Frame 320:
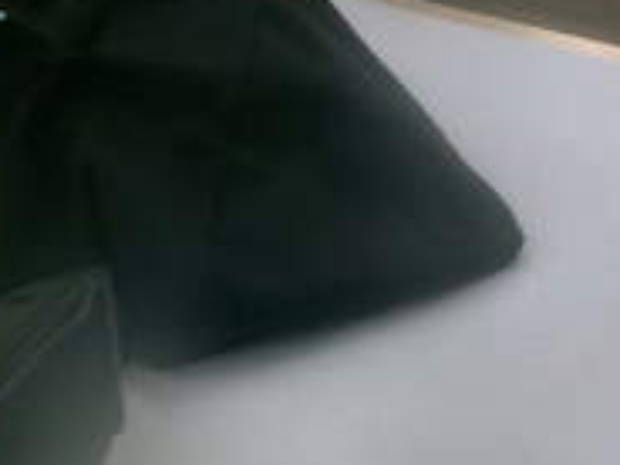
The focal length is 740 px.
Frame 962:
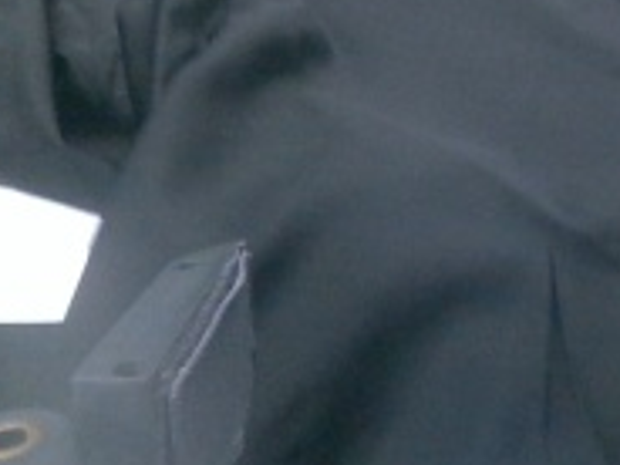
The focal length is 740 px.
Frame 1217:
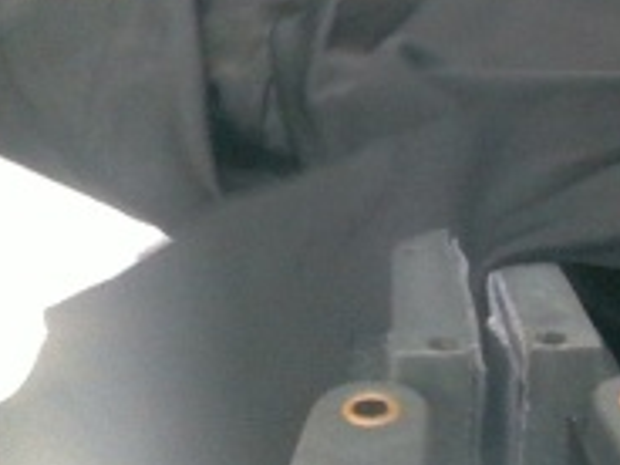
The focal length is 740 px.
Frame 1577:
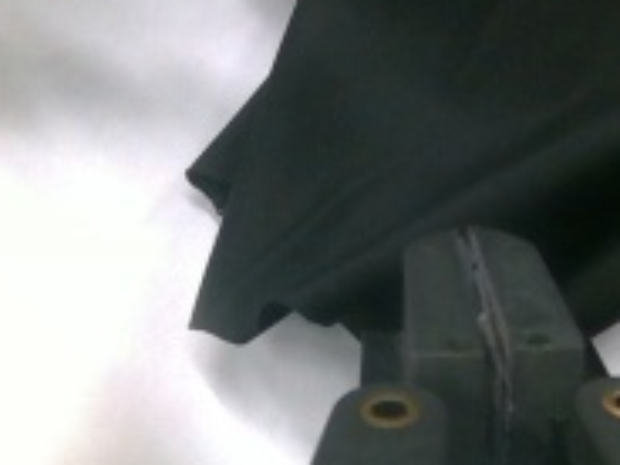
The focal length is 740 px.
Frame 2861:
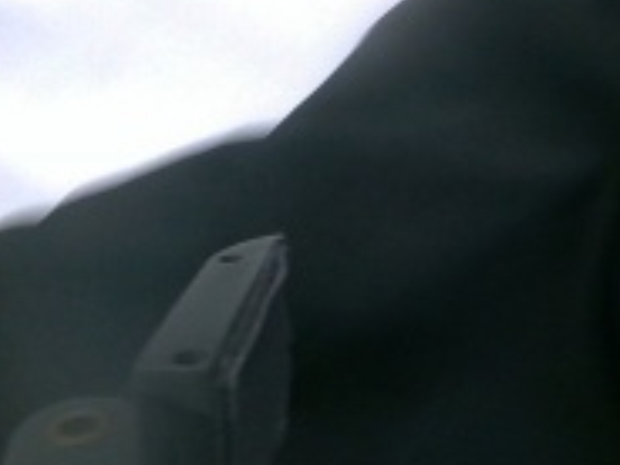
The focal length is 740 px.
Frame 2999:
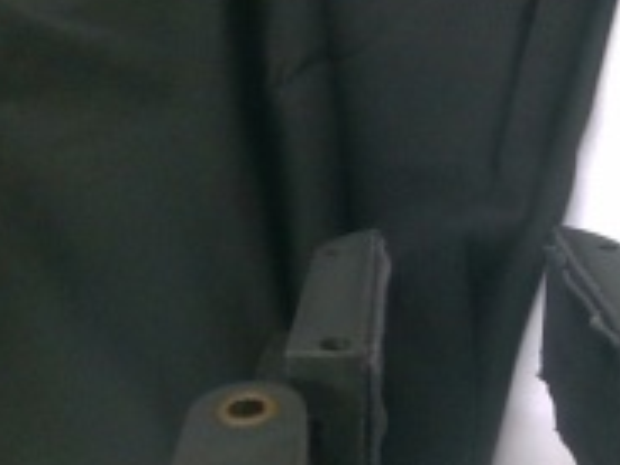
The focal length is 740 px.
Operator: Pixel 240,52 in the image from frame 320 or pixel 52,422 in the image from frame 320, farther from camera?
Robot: pixel 240,52 in the image from frame 320
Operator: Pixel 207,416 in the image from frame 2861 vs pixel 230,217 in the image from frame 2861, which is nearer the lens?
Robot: pixel 207,416 in the image from frame 2861
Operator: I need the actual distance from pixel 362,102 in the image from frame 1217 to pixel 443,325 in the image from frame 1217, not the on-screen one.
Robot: ~3.6 inches
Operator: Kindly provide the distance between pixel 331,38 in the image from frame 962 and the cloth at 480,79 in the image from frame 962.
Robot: ~1.9 inches
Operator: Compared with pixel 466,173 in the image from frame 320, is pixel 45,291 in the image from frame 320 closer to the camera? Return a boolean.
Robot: true
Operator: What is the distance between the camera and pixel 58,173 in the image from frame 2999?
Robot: ~6.9 inches
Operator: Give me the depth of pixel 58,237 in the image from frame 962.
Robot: ~7.6 inches
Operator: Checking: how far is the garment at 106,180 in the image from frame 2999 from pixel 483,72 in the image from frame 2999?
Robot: ~3.7 inches
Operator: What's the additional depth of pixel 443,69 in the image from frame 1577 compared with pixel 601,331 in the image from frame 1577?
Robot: ~1.4 inches
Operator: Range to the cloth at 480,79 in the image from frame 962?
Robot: ~8.2 inches
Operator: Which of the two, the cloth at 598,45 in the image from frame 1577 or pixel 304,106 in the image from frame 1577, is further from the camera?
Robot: pixel 304,106 in the image from frame 1577
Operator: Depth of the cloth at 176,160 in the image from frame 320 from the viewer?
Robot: ~9.2 inches
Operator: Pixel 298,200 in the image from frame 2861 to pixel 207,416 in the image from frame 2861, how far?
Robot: ~4.1 inches
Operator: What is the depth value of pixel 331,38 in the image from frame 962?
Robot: ~8.9 inches
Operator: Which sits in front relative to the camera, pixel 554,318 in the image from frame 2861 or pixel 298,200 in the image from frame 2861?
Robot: pixel 554,318 in the image from frame 2861
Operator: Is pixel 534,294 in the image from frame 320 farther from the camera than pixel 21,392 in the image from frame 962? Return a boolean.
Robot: true
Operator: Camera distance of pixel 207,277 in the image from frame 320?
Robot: ~8.7 inches
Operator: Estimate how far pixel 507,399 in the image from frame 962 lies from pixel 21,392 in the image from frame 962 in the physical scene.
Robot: ~3.9 inches
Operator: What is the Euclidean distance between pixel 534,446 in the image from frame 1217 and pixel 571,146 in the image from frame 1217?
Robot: ~3.5 inches
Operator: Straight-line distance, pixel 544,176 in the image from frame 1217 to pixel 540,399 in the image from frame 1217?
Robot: ~3.1 inches
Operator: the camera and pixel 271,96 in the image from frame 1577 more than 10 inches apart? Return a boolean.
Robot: false
